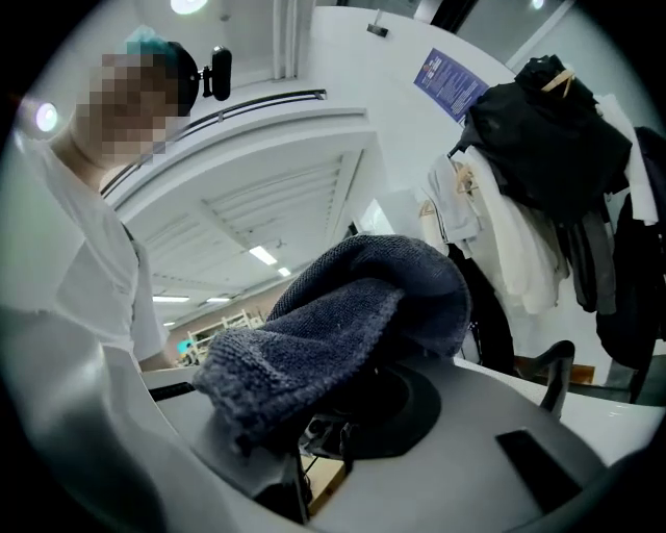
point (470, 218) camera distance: 56.6 cm
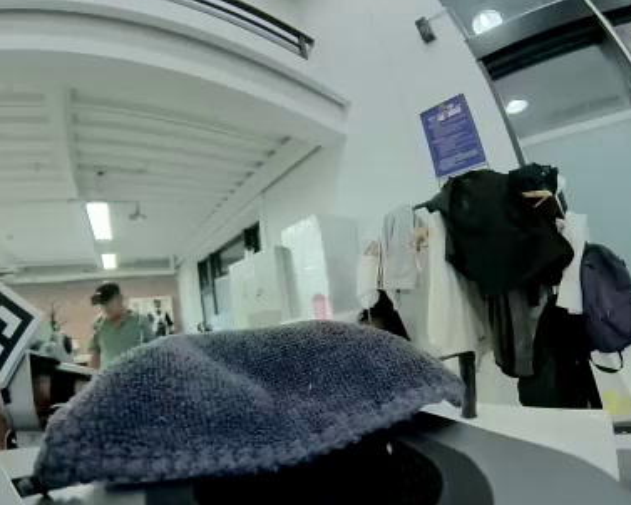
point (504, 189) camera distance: 85.3 cm
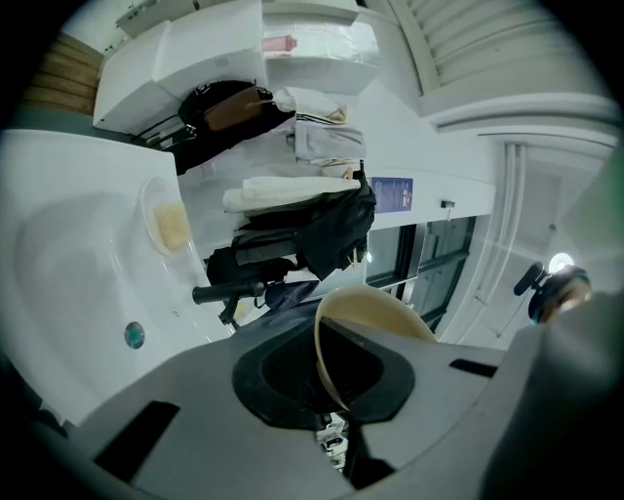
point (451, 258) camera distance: 236.6 cm
